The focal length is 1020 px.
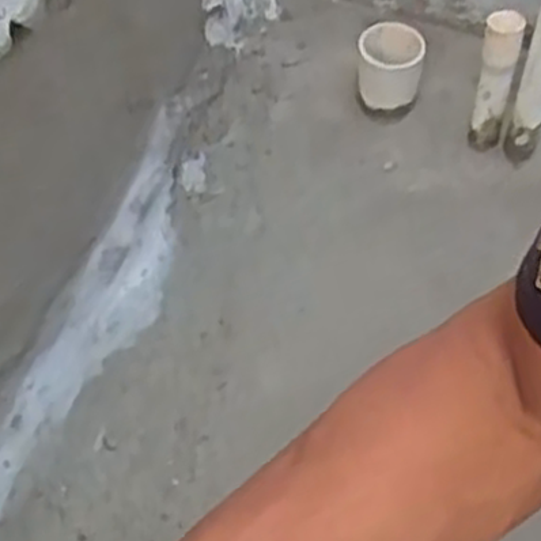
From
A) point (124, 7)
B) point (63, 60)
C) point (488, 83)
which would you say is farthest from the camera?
point (488, 83)

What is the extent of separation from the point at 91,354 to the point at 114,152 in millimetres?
131

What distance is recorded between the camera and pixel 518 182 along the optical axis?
731mm

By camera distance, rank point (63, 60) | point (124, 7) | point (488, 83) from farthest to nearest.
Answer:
point (488, 83) > point (124, 7) > point (63, 60)

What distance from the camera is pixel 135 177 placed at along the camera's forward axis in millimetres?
699

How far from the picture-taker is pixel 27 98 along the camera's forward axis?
0.551 meters

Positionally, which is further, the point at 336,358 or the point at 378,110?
the point at 378,110

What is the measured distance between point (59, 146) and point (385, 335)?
0.238 metres

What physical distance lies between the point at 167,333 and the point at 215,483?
4.32 inches

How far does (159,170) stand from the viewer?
71.3 cm

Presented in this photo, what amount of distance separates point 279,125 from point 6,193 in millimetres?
261

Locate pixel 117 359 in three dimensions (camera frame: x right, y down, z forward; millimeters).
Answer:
(-97, 57, 653)

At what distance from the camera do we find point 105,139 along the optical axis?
25.75 inches

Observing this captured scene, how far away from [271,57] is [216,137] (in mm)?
87

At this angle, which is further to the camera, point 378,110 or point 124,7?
point 378,110

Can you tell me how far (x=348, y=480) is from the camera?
1.367 ft

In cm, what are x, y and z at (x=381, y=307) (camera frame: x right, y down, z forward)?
(7.5, 2.5, 68.7)

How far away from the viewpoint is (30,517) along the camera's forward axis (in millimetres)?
591

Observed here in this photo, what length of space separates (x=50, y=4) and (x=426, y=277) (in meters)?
0.301

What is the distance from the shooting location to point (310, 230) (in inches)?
28.24

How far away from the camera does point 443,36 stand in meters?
0.783

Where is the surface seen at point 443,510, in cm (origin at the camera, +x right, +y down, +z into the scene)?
(7.3, 10.1, 42.2)
